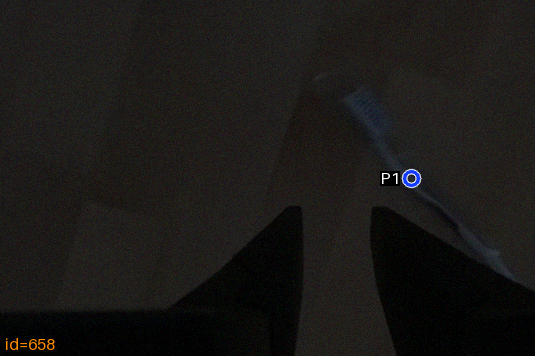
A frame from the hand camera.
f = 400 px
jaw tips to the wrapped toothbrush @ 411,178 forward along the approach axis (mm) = 122
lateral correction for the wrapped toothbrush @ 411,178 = right
